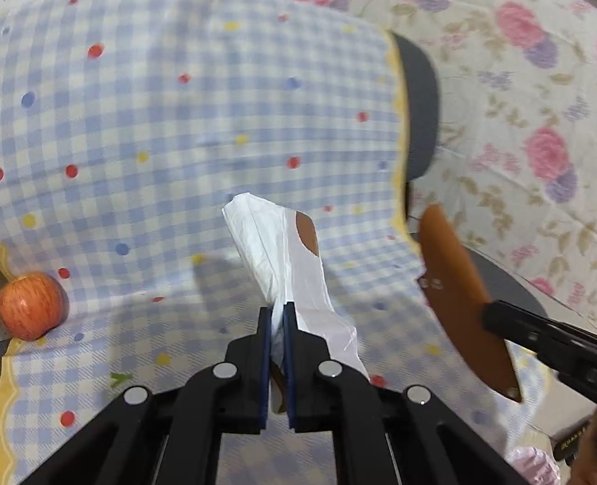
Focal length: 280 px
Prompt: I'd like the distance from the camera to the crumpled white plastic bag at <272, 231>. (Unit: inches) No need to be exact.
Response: Around 6 in.

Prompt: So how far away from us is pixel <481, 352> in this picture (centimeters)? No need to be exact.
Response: Around 15 cm.

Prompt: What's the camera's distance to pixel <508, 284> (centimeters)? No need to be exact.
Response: Around 37 cm.

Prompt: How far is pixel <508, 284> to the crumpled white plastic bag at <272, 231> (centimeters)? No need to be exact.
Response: Around 42 cm.

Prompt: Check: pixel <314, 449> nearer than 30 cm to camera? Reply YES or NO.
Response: YES.

